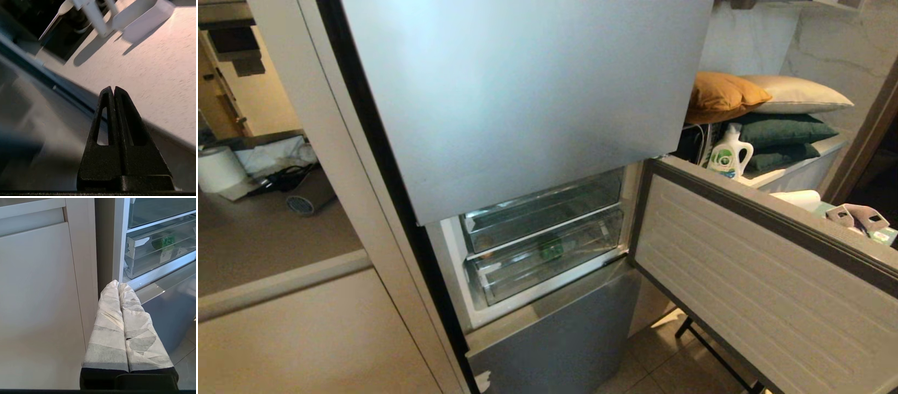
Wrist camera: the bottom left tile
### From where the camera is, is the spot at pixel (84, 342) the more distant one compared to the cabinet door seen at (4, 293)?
Yes

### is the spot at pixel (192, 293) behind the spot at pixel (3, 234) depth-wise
Yes

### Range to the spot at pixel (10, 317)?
0.445m

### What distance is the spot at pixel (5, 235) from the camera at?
0.345m

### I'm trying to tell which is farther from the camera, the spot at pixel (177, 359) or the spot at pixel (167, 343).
The spot at pixel (177, 359)

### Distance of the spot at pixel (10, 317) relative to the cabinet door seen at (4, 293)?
0.073m

